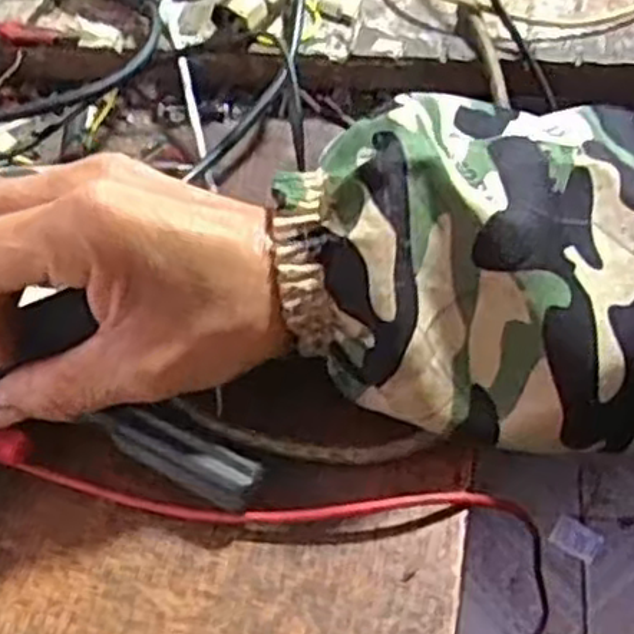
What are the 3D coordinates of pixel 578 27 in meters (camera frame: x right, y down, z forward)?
(0.127, -0.141, 0.436)

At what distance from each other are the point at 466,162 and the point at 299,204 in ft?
0.206

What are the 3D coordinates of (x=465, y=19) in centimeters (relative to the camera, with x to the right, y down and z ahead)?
(7.3, -14.6, 43.9)

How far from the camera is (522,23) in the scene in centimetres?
43.3

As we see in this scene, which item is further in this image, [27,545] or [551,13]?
[551,13]

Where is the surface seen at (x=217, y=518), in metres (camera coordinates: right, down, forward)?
(-0.034, 0.068, 0.324)

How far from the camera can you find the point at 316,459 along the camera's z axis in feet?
1.094

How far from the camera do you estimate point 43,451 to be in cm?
34.5

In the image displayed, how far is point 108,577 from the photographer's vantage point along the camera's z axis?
318 millimetres

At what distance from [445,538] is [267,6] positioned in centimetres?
27.0

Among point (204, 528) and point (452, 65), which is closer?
point (204, 528)

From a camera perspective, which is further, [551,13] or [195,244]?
[551,13]

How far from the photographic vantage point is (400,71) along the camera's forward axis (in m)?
0.443

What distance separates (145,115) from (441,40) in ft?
0.505

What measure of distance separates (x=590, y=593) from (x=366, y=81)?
826 millimetres

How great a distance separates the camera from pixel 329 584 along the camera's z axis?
313 mm

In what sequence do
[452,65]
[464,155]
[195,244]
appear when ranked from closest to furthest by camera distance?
1. [195,244]
2. [464,155]
3. [452,65]

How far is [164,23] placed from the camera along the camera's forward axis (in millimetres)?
464

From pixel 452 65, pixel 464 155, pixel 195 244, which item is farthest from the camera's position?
pixel 452 65

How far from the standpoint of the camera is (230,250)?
1.003ft

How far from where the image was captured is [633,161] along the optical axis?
342mm

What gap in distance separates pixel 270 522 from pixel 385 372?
0.065m
